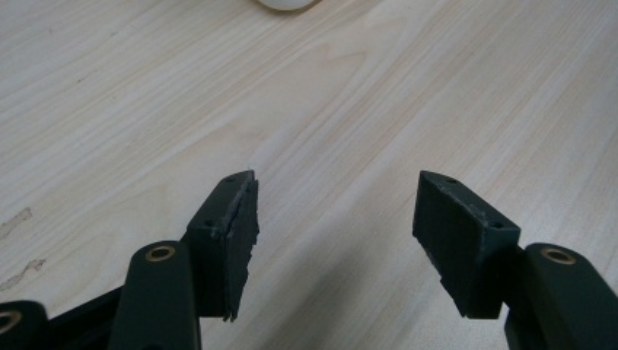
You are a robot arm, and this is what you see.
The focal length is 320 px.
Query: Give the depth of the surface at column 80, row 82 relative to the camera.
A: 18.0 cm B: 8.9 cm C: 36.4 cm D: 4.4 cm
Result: A
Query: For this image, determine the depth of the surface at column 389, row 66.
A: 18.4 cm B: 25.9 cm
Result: A
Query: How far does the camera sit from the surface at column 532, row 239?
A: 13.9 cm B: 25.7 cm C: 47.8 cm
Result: A
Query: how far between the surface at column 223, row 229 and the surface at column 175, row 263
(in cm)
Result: 1.2 cm.
